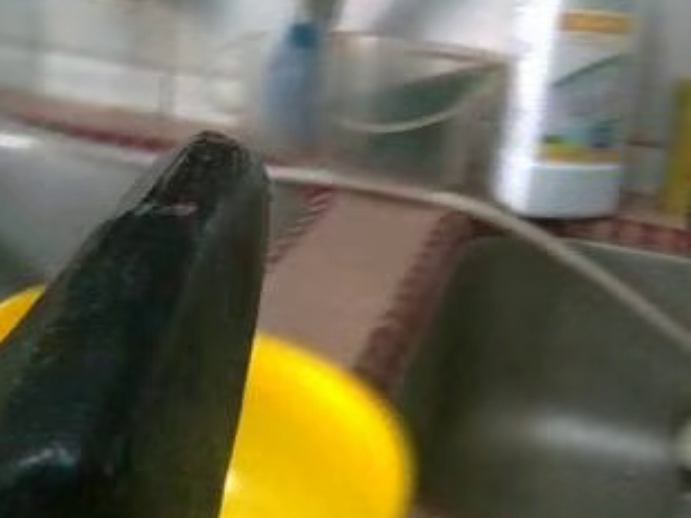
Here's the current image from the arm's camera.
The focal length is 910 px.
What is the depth value of point (x=472, y=3)?
a. 30.9 cm
b. 61.3 cm
c. 121.9 cm
-> b
What is the distance between point (x=297, y=355) and point (x=472, y=3), measured point to point?
a. 42.6 cm
b. 138.1 cm
c. 248.6 cm
d. 76.7 cm
-> a
Roughly how far is point (x=225, y=81) from point (x=662, y=481) in the actual scene?
a. 102.0 cm
b. 41.5 cm
c. 65.1 cm
-> b
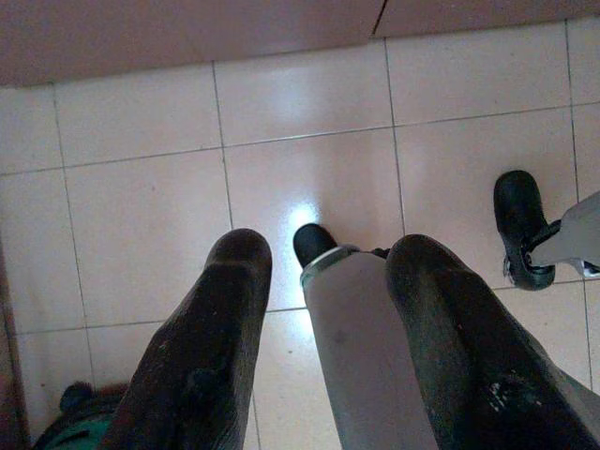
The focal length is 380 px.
What is the depth value of point (x=454, y=269)?
a. 7.9 cm
b. 12.6 cm
c. 4.9 cm
d. 3.1 cm
-> a
What is the distance between point (x=118, y=167) and point (x=454, y=269), measured point to point?
a. 36.9 cm
b. 68.2 cm
c. 20.0 cm
d. 10.8 cm
-> b
Roughly how far is point (x=134, y=283) from point (x=167, y=194) in the actual scene?
a. 50.7 cm
b. 17.0 cm
c. 24.5 cm
d. 35.2 cm
-> b
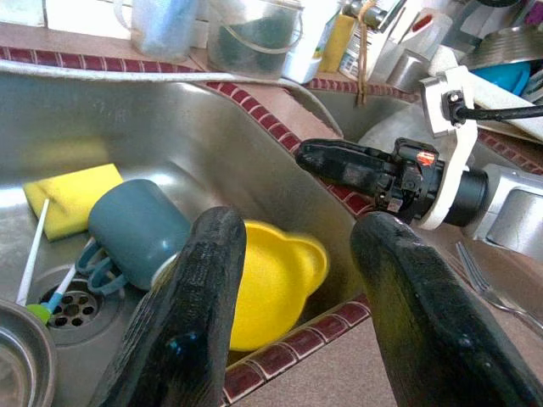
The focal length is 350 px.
What is the depth value of point (x=199, y=103)?
a. 39.9 cm
b. 73.4 cm
c. 21.7 cm
-> a
What is the distance between point (x=234, y=207) and point (x=84, y=217), measured point to point?
a. 35.3 cm
b. 16.3 cm
-> b
Roughly how far is point (x=241, y=97) from point (x=199, y=103) in the actual scene?
a. 8.4 cm
b. 4.9 cm
-> b
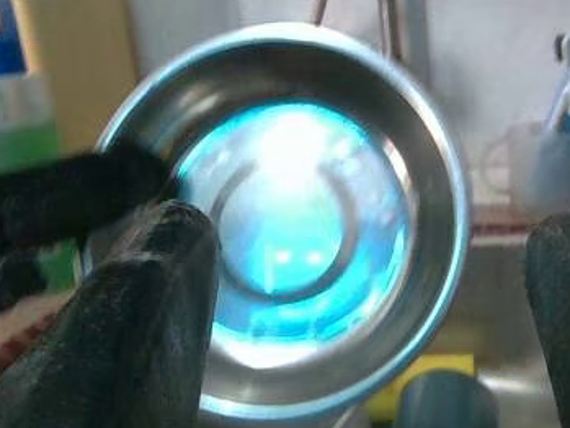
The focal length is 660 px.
What is the depth value of point (x=379, y=383)?
a. 21.8 cm
b. 38.7 cm
c. 68.9 cm
d. 12.2 cm
-> a
What is the distance between point (x=121, y=7) and point (x=360, y=201), measured point to point?
a. 23.8 cm
b. 51.5 cm
-> b
Roughly how far is point (x=236, y=387) from point (x=494, y=201) in the actual scene?
a. 44.5 cm
b. 91.8 cm
c. 21.6 cm
-> a
